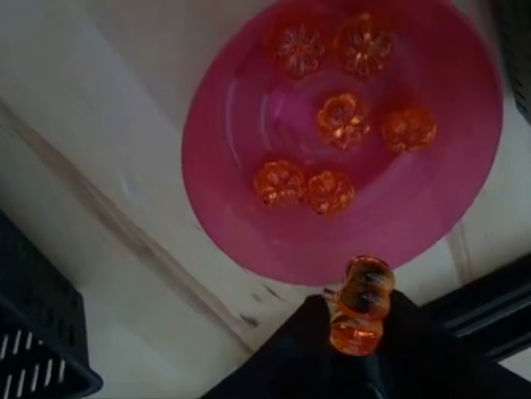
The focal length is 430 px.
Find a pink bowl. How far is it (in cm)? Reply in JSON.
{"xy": [251, 122], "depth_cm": 18.0}
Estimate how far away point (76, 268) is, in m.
0.21
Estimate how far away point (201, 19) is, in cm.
15.6
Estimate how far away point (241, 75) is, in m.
0.17
